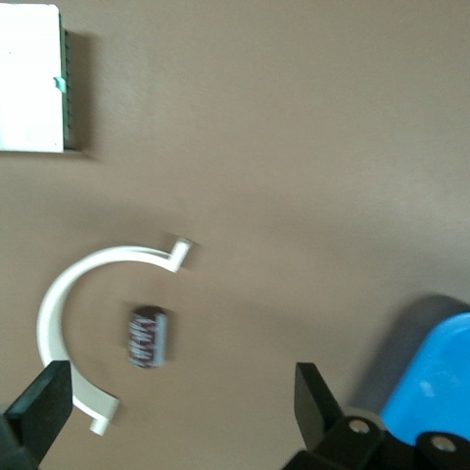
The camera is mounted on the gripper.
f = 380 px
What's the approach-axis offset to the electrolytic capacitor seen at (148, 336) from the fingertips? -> Roughly 150 millimeters.
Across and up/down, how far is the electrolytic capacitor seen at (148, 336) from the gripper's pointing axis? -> 39 millimeters to the left; 32 millimeters down.
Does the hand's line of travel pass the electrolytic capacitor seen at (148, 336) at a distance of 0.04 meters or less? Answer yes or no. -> No
